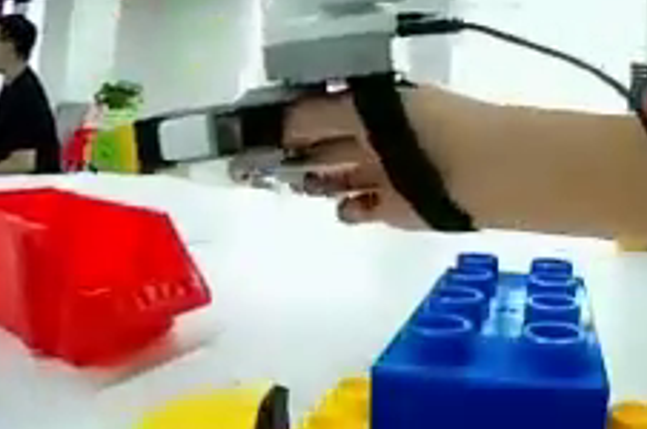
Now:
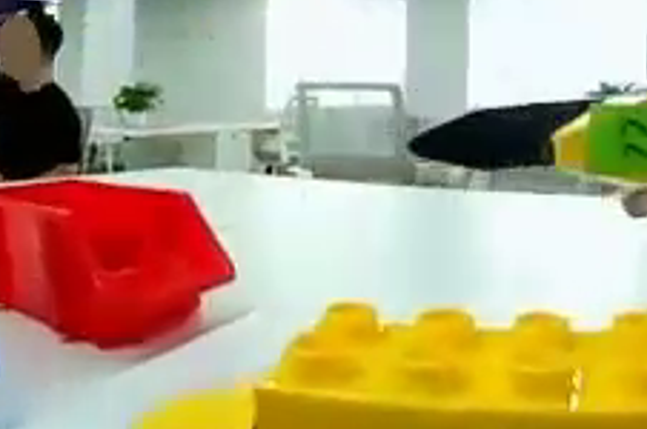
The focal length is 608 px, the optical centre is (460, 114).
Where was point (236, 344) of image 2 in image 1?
[211, 366]
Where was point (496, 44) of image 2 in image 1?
[480, 66]
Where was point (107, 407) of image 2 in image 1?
[83, 428]
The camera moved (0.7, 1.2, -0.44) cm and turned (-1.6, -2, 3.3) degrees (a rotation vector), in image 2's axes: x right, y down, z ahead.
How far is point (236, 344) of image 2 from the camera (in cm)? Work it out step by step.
Same point in image 1: (211, 366)
Lens distortion: too large to triangulate
Estimated depth ≈ 31.6 cm
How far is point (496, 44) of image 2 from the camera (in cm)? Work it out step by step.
Same point in image 1: (480, 66)
Lens distortion: small
Without the rotation = (480, 66) rotated by (1.6, 2, -3.3) degrees = (498, 47)
Parallax in y = 47 − 44 = 3 px, too small to triangulate
Estimated depth ≈ 461.9 cm
